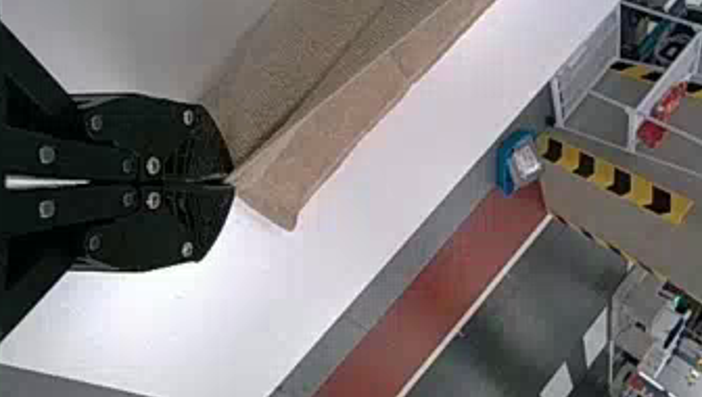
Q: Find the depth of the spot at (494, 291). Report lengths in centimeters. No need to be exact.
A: 310 cm from the camera.
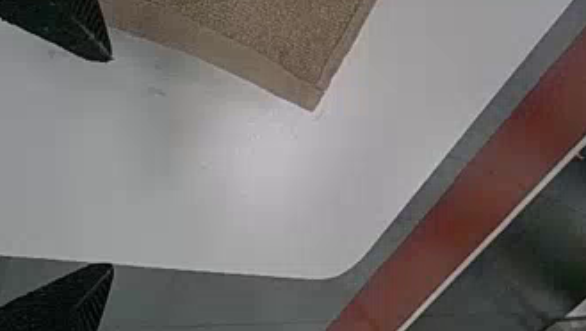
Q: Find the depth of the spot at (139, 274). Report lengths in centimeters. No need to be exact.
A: 140 cm from the camera.
